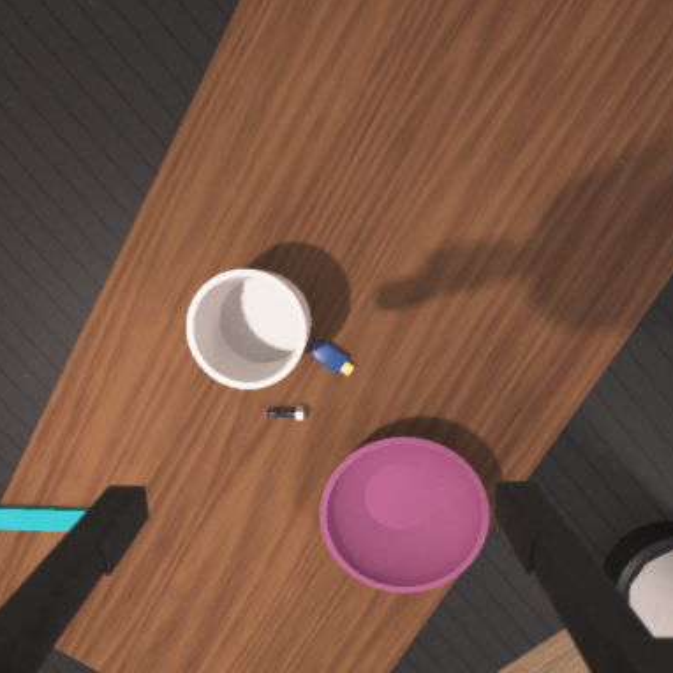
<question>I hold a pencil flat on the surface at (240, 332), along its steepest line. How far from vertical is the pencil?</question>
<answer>90 deg</answer>
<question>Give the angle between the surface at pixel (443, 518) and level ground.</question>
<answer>34 deg</answer>
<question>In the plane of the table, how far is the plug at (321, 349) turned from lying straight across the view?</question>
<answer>35 deg</answer>
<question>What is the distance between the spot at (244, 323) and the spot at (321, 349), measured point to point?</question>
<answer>5.7 centimetres</answer>
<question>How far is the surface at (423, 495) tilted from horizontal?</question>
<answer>0 deg</answer>
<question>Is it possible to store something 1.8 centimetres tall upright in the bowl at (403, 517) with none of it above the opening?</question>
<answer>yes</answer>
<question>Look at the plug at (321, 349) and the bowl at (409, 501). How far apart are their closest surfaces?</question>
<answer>4.8 centimetres</answer>
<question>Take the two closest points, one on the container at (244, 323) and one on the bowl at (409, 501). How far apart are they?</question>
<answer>7.0 centimetres</answer>
